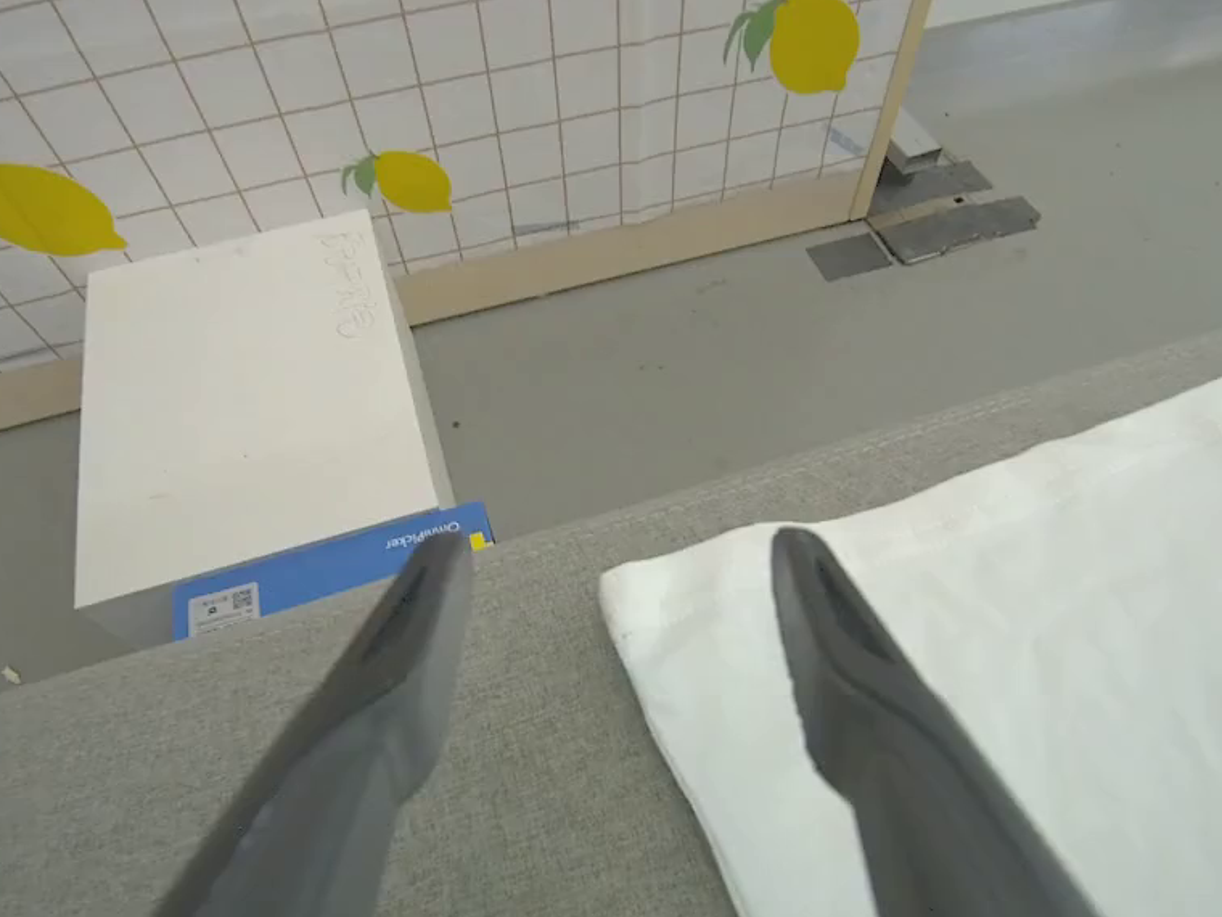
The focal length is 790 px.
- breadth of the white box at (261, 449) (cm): 23.4
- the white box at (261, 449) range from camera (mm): 524
